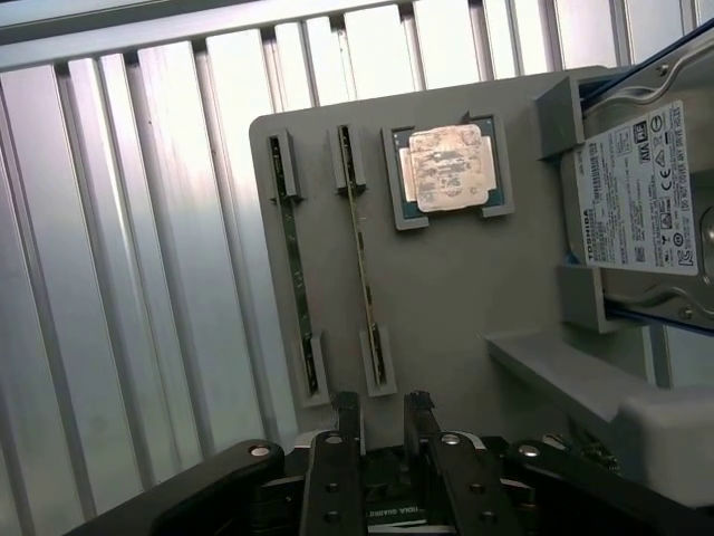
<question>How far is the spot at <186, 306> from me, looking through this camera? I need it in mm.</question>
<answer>Around 257 mm.</answer>
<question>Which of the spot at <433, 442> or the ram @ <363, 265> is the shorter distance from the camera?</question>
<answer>The spot at <433, 442>.</answer>
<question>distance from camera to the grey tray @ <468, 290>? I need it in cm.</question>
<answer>Around 25 cm.</answer>
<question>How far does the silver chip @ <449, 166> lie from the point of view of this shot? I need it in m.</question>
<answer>Around 0.23 m.</answer>
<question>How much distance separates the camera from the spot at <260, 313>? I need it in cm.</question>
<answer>Around 26 cm.</answer>
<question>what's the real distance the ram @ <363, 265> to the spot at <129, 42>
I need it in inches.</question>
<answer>Around 7 in.</answer>
